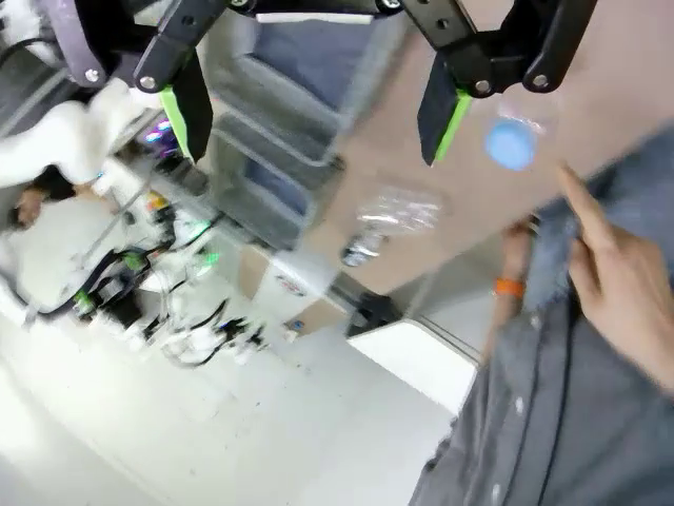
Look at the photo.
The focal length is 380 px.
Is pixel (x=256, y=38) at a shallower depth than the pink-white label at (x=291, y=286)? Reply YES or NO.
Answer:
YES.
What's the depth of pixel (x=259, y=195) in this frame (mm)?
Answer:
836 millimetres.
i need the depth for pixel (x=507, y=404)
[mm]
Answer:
369 millimetres.
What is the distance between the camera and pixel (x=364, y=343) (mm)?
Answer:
1391 millimetres.
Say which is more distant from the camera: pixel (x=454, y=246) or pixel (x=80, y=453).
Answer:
Pixel (x=80, y=453).
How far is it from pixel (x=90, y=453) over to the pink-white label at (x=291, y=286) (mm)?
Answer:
2352 millimetres.
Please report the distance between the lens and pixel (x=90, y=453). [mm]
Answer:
2342 millimetres.
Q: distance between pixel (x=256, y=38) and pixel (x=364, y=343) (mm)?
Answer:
1147 millimetres.
